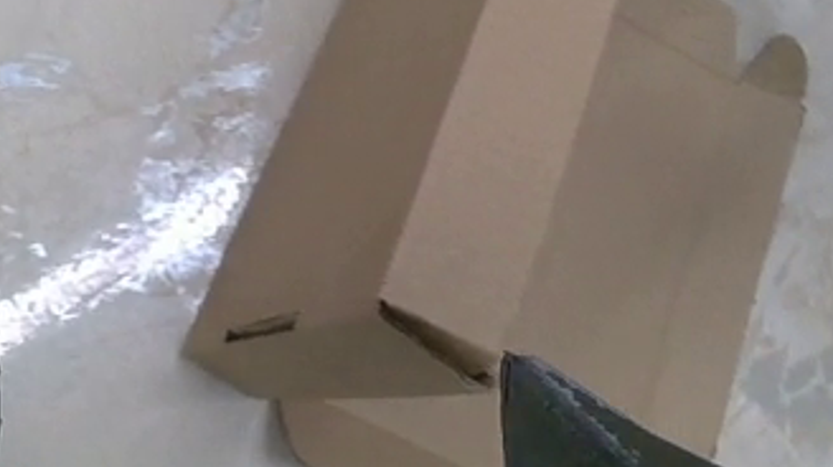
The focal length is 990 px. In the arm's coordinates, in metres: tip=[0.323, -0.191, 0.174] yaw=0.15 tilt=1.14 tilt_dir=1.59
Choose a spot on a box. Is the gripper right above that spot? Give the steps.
Box: at (372, 277)
Spot straight below the gripper: (119, 434)
Offset right in the image ≈ 0.035 m
Offset up in the image ≈ 0.025 m
Image right, in the arm's axes = (cos(yaw), sin(yaw)) = (cos(0.15), sin(0.15)) = (0.989, 0.149)
Image up, in the arm's axes = (-sin(yaw), cos(yaw)) = (-0.149, 0.989)
Move = offset right * image right + offset up * image up = 0.035 * (0.989, 0.149) + 0.025 * (-0.149, 0.989) = (0.031, 0.030) m
New position = tip + move = (0.323, -0.191) + (0.031, 0.030) = (0.354, -0.161) m
Distance to move = sqrt(0.031^2 + 0.030^2) = 0.043 m
Lined up (within 0.02 m)? 0.043 >= 0.02, so no
